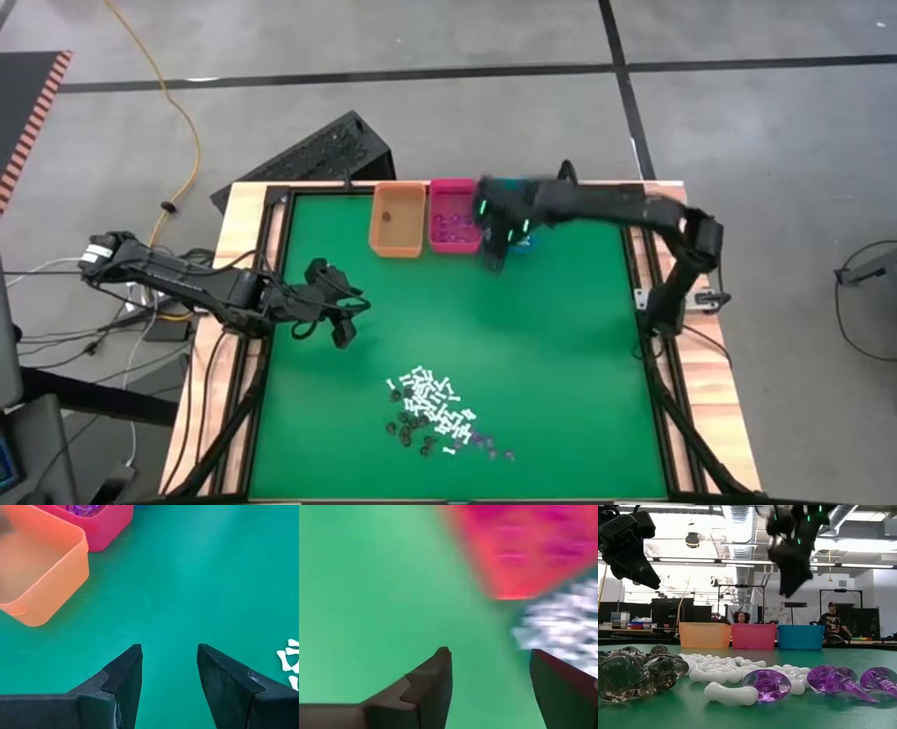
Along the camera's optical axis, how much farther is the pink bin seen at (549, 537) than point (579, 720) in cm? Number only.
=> 18
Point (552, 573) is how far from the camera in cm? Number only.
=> 24
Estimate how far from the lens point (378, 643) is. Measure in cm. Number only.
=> 27
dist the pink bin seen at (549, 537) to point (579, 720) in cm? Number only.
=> 22
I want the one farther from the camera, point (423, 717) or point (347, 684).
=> point (347, 684)
